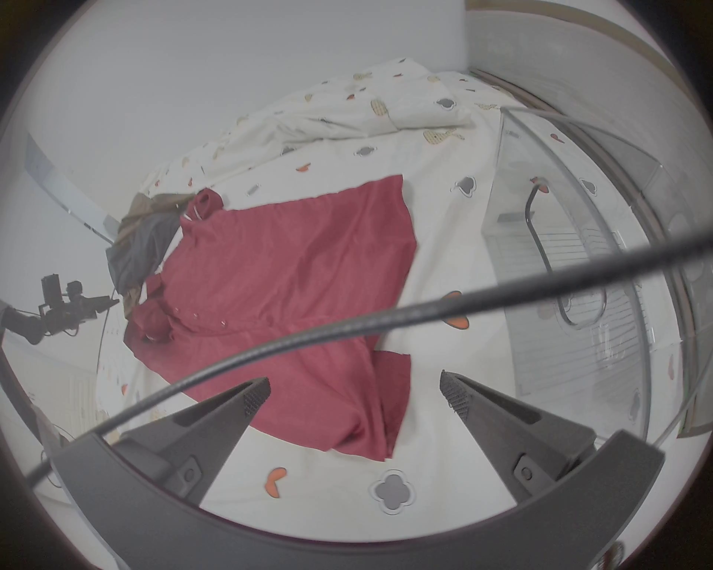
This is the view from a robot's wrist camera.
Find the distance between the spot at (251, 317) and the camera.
244 mm

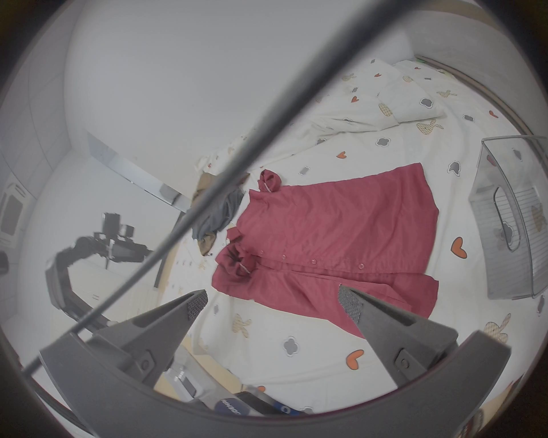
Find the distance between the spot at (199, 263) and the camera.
708 mm

